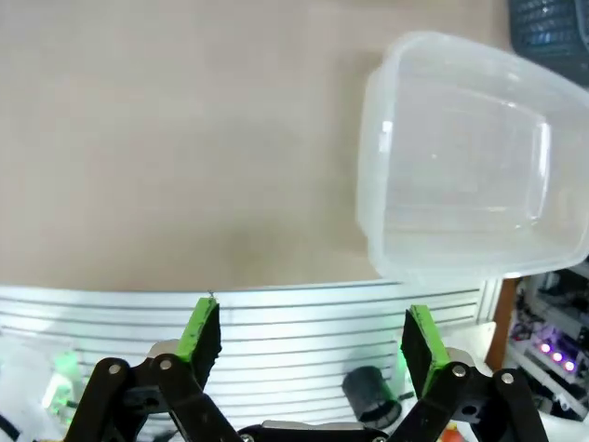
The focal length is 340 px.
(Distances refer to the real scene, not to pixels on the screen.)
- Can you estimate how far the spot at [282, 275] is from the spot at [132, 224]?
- 169mm
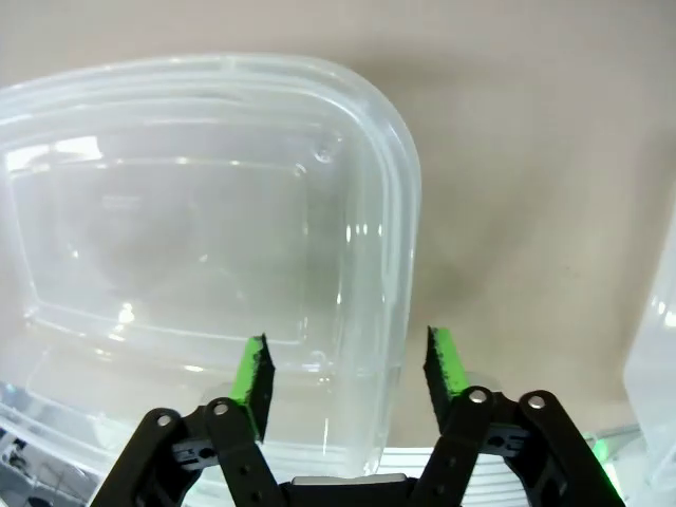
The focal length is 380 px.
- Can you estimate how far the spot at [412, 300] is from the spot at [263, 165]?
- 112mm
